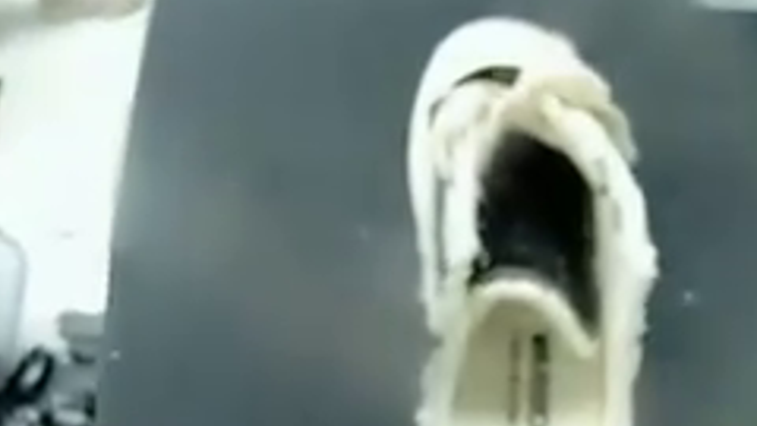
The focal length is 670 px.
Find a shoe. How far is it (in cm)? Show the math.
Position in the image: (528, 203)
Opposite edges: (425, 307), (646, 299)
Apparent size = √((646 - 425)² + (307 - 299)²) = 221 px
Physical size ≈ 8.1 cm
Depth = focal length · physical size / apparent size = 670 · 8.1 / 221 = 24.6 cm
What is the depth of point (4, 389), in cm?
90.3
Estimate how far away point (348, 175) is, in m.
0.34
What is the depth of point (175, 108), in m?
0.36
